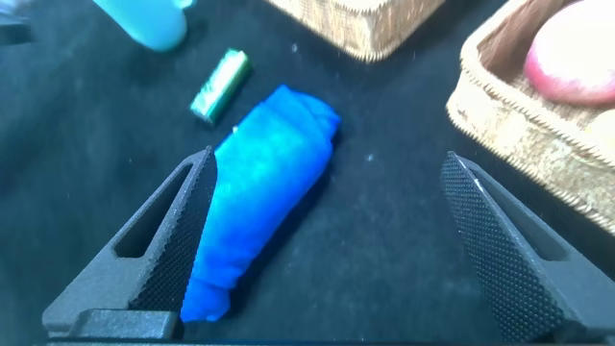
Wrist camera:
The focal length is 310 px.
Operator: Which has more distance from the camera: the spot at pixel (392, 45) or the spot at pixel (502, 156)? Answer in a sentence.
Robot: Between the spot at pixel (392, 45) and the spot at pixel (502, 156), the one that lies farther from the camera is the spot at pixel (392, 45).
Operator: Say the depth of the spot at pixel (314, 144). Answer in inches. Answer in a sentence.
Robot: The spot at pixel (314, 144) is at a depth of 10.4 inches.
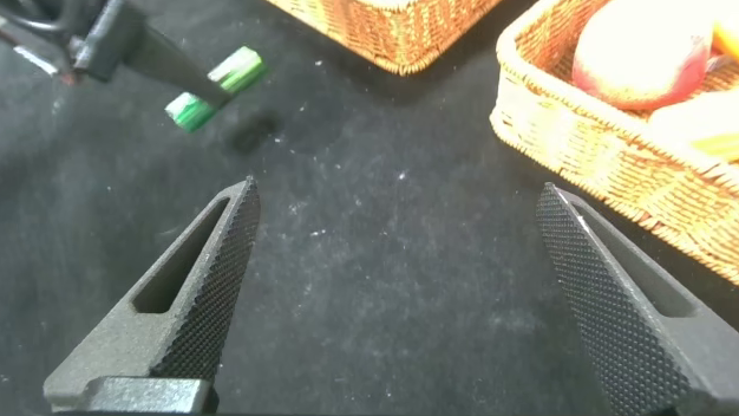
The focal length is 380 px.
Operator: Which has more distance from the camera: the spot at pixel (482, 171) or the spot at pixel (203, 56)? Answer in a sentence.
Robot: Between the spot at pixel (482, 171) and the spot at pixel (203, 56), the one that lies farther from the camera is the spot at pixel (203, 56).
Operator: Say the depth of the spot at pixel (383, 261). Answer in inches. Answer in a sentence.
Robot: The spot at pixel (383, 261) is at a depth of 10.1 inches.
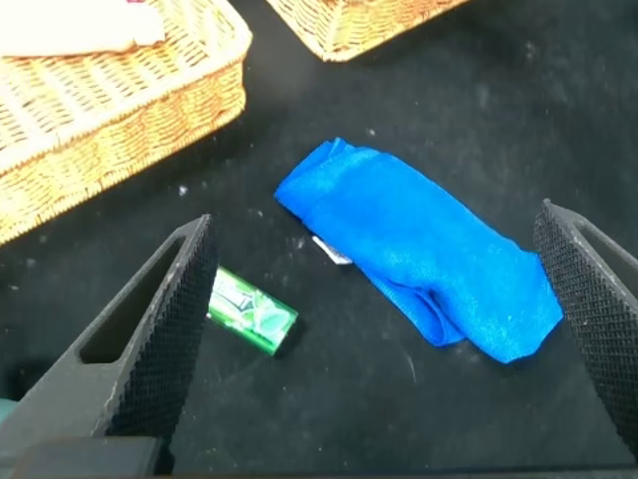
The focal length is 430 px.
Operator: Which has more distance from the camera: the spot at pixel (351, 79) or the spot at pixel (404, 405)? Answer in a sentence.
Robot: Between the spot at pixel (351, 79) and the spot at pixel (404, 405), the one that lies farther from the camera is the spot at pixel (351, 79).
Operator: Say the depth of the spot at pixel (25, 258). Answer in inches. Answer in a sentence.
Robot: The spot at pixel (25, 258) is at a depth of 10.9 inches.
